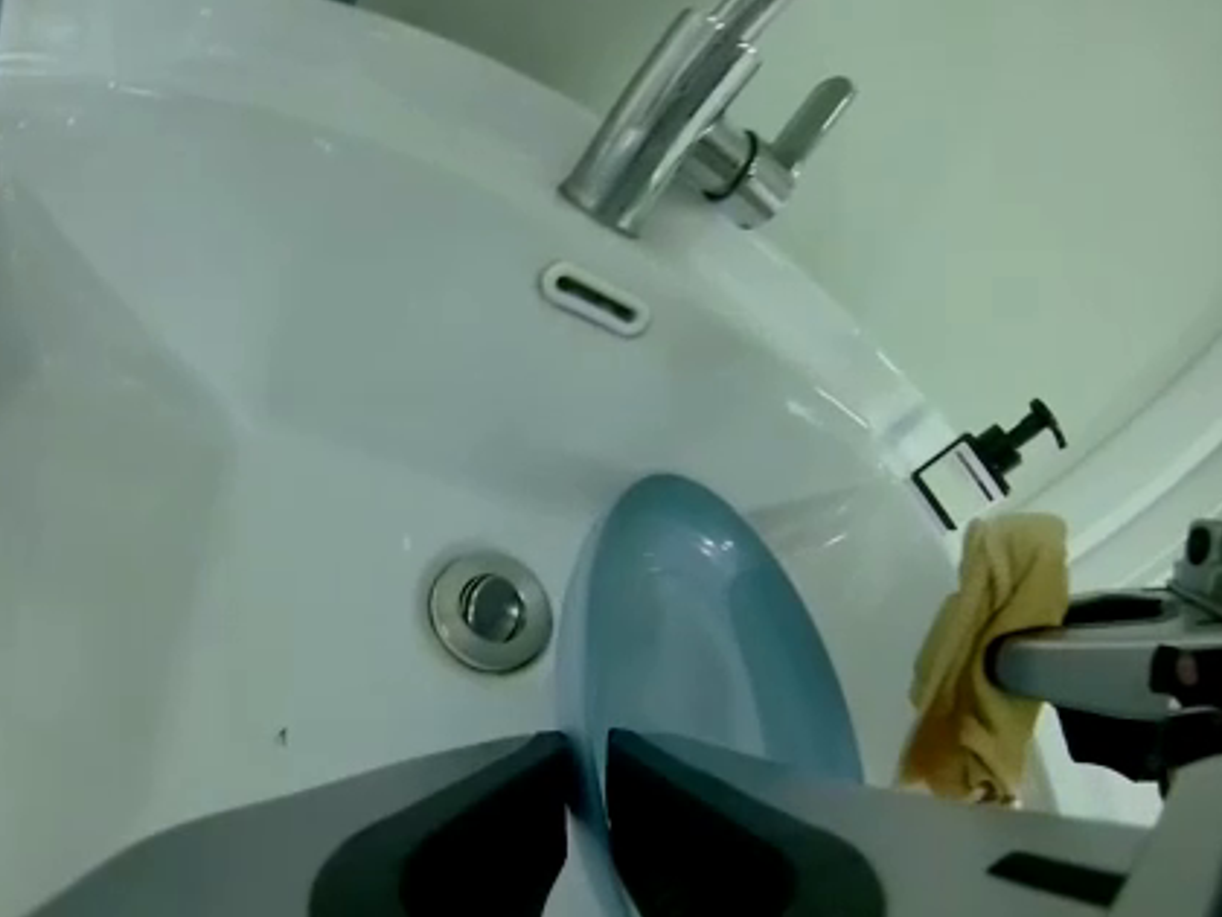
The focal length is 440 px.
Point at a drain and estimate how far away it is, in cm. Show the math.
Position in the image: (493, 615)
Endpoints: (490, 554), (490, 671)
Apparent size = 671 - 554 = 117 px
True size: about 5.8 cm
Depth = focal length * true size / apparent size = 440 * 5.8 / 117 = 21.8 cm
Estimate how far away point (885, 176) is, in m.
0.271
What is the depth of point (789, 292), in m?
0.286
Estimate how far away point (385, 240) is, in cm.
14.9
